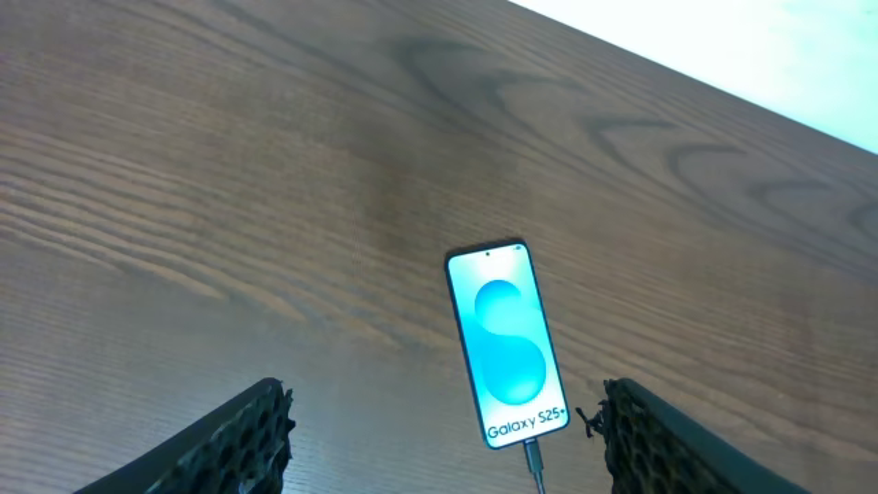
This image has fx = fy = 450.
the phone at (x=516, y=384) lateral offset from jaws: 59 millimeters to the right
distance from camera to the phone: 359 millimeters
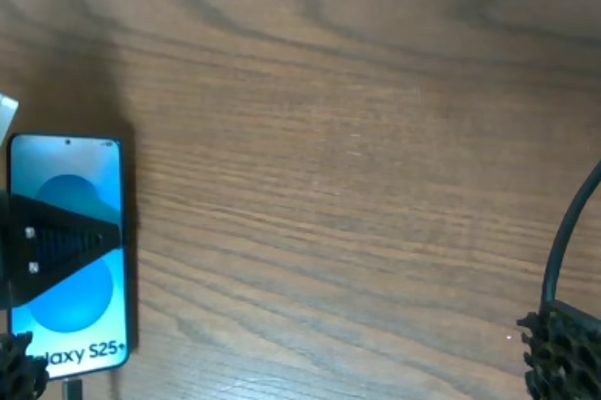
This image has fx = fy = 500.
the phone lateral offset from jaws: 132 millimeters to the left
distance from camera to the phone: 335 millimeters
